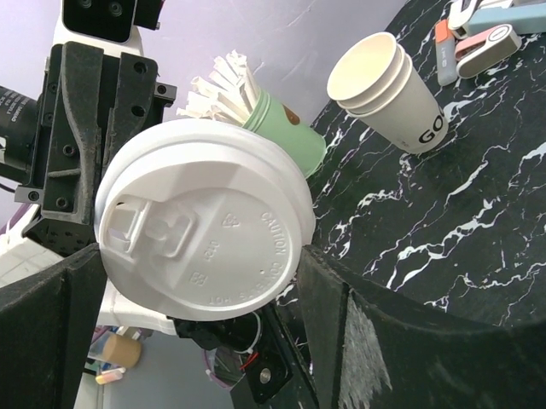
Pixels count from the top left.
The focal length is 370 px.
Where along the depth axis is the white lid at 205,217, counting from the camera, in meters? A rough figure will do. The white lid at 205,217 is at a depth of 0.13 m.
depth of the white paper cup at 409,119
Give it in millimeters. The white paper cup at 409,119 is at a depth of 423 mm.
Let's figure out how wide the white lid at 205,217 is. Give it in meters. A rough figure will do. The breadth of the white lid at 205,217 is about 0.08 m.
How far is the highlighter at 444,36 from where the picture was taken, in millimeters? The highlighter at 444,36 has a depth from the camera of 511 mm.
